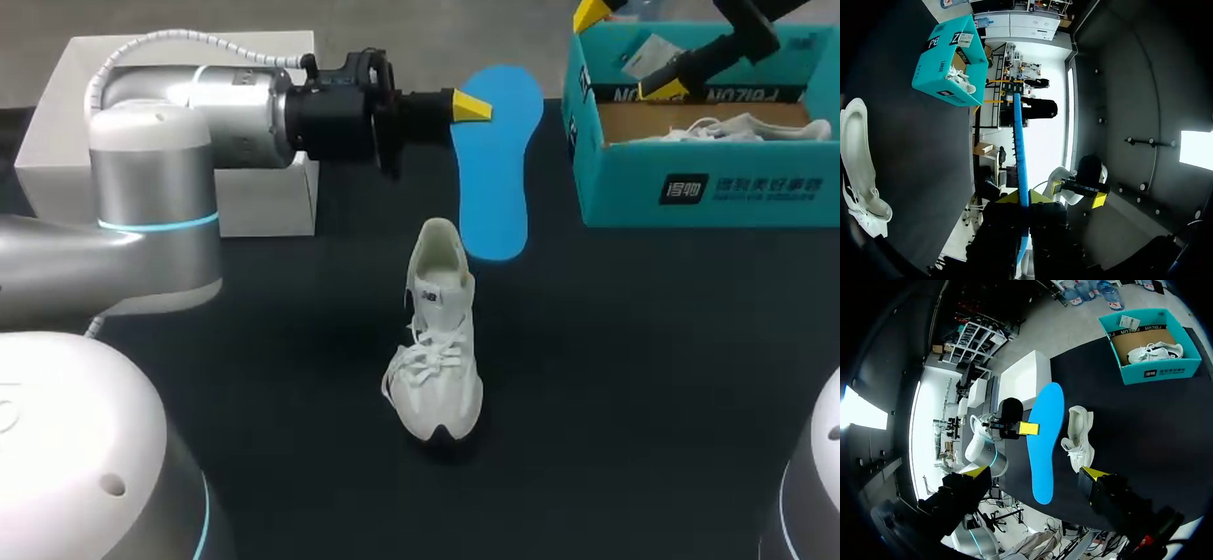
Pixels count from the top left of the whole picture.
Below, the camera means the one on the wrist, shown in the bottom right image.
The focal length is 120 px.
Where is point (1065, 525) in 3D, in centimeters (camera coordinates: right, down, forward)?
(27.8, 92.6, 80.4)

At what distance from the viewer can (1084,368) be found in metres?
0.546

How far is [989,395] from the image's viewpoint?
135.8 cm

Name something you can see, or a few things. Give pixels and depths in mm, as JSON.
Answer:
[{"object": "insole", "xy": [1047, 440], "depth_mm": 226}]

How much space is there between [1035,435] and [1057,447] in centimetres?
40.6

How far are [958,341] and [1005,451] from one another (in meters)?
3.683

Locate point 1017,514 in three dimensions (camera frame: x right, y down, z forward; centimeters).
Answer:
(-36.0, 177.0, 190.0)

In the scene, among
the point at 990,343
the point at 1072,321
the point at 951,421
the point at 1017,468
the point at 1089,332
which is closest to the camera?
the point at 1017,468

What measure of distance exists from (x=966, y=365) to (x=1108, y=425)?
4.693m

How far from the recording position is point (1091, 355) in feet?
1.703

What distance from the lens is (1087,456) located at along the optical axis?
1.487 feet

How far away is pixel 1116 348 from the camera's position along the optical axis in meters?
0.410

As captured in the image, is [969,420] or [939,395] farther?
[939,395]

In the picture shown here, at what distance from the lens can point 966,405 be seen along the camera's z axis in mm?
2112

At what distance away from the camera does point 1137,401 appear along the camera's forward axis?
36.2cm

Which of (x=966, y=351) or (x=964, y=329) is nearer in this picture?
(x=964, y=329)

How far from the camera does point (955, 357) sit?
3571mm

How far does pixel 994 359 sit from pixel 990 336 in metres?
0.830
